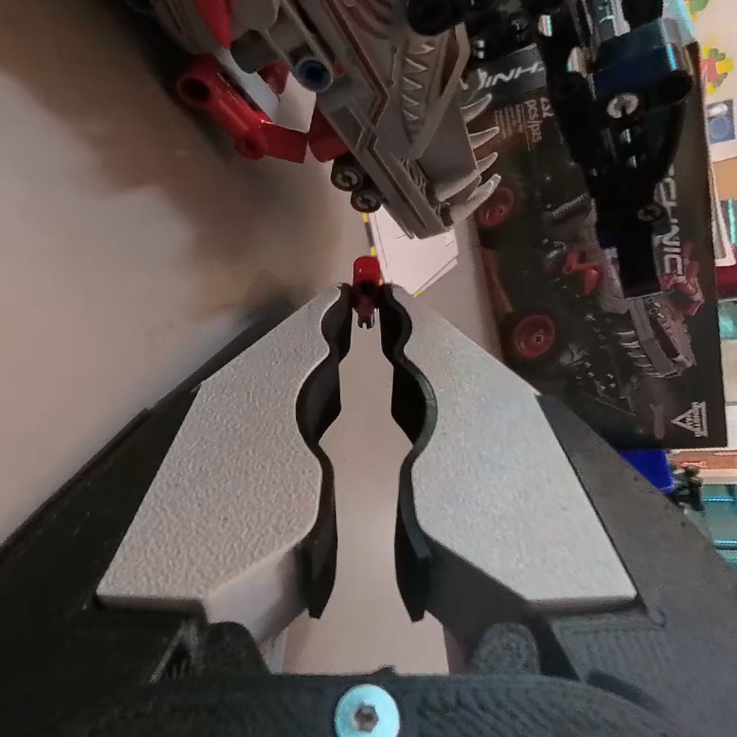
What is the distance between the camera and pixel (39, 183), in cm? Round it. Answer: 8 cm
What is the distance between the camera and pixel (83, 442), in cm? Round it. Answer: 9 cm
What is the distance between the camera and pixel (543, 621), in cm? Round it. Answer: 6 cm
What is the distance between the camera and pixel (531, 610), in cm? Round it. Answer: 6 cm
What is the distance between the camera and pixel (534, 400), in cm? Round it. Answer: 9 cm
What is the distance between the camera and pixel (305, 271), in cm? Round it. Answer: 15 cm
